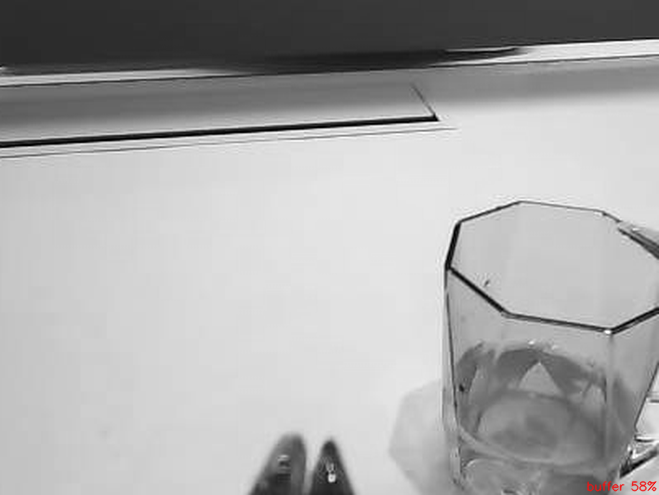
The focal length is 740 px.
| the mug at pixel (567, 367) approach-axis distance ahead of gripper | 10.7 cm |
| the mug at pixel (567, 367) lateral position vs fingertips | right by 6.5 cm |
